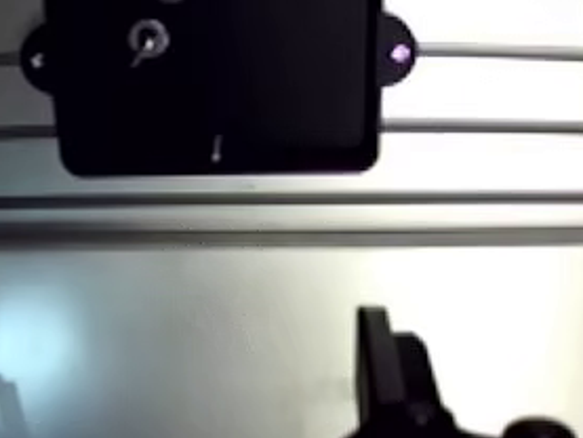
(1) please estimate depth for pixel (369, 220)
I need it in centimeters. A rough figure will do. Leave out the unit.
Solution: 54
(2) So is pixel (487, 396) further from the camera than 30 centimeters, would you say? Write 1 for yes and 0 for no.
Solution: 1
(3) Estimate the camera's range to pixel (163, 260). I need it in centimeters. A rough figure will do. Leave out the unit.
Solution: 53
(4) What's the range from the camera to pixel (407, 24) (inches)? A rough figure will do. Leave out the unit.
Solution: 19
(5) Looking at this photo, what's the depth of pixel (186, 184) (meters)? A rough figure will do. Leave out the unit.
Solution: 0.52
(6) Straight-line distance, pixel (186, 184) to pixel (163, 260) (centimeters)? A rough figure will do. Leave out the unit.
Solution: 5
